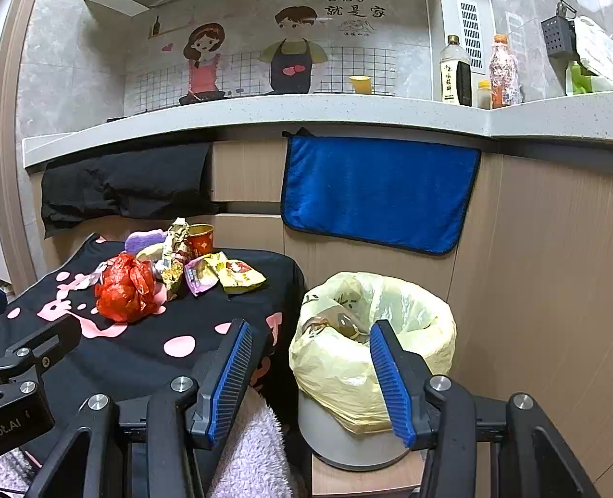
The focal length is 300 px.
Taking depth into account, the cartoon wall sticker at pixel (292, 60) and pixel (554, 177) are 0.992m apart.
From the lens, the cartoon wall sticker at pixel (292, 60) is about 0.959m away.
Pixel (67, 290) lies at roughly 0.465m from the camera.
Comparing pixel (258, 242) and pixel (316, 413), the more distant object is pixel (258, 242).
